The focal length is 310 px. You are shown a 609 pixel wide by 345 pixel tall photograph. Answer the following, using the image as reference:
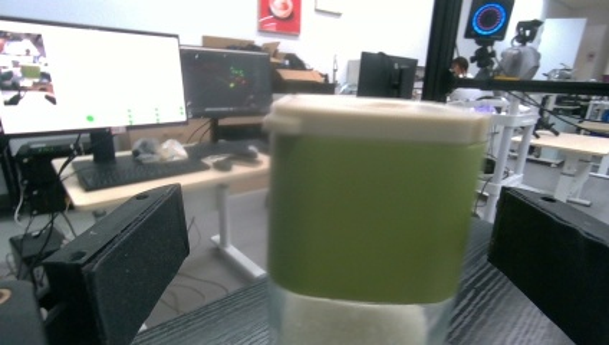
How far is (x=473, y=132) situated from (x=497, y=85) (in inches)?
50.16

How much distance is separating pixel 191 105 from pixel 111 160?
402 millimetres

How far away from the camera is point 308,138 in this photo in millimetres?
76

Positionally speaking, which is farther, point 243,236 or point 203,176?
point 243,236

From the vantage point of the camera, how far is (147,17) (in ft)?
7.855

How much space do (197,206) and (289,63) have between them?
1.894 metres

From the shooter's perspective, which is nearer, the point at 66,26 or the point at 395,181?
the point at 395,181

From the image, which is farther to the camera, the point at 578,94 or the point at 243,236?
the point at 243,236

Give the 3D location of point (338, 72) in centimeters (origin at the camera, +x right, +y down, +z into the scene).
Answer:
(36.4, -110.8, 343.3)

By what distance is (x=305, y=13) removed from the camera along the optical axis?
10.166 feet

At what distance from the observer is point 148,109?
3.993 ft

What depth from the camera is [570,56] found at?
5.380 meters

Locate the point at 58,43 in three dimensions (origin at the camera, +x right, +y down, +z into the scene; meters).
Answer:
(-0.804, -0.422, 1.009)

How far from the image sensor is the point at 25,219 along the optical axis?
6.856 ft

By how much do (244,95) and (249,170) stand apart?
48.1cm

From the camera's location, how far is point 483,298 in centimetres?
53.1

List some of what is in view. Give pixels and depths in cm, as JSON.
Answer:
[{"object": "jar", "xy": [369, 216], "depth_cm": 7.9}]

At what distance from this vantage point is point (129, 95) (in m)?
1.163
